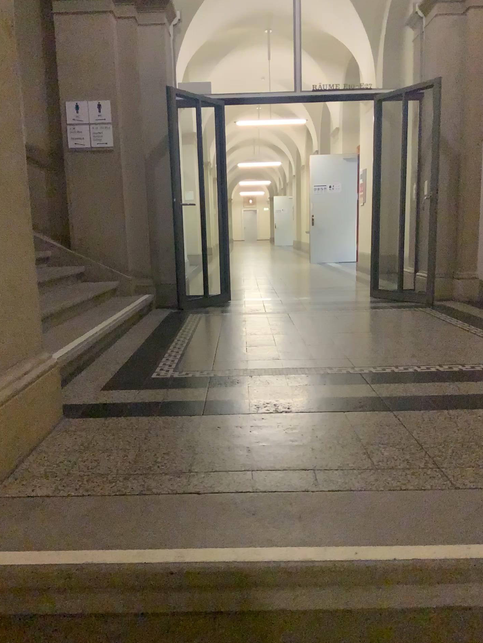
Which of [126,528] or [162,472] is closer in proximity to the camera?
[126,528]

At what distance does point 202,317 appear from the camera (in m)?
4.83

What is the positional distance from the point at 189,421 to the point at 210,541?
35.7 inches

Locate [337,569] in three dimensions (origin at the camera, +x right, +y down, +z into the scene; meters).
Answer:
(0.23, 0.58, 1.28)

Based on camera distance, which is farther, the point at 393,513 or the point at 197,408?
the point at 197,408

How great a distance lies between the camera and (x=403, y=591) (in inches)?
52.1

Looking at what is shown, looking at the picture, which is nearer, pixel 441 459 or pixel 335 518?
pixel 335 518

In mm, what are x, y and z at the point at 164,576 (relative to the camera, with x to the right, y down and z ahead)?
(-183, 606, 1288)

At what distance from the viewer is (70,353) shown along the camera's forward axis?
2.57m

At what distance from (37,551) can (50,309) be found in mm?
2785

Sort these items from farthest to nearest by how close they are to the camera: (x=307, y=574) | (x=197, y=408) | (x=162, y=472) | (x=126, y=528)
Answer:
(x=197, y=408) → (x=162, y=472) → (x=126, y=528) → (x=307, y=574)

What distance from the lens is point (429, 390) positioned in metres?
2.54

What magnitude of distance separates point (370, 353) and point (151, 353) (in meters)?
1.39

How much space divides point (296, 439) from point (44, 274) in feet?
11.9

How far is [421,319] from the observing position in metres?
4.39

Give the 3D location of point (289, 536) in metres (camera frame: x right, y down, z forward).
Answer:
(0.12, 0.54, 1.37)

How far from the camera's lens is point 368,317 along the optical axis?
15.0ft

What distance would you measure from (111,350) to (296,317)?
174 centimetres

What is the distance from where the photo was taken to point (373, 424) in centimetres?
215

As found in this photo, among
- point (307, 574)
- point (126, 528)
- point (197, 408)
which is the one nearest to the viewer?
point (307, 574)

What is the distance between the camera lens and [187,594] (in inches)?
51.4

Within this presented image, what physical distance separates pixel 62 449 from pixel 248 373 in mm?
1225

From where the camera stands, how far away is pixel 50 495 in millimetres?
1616
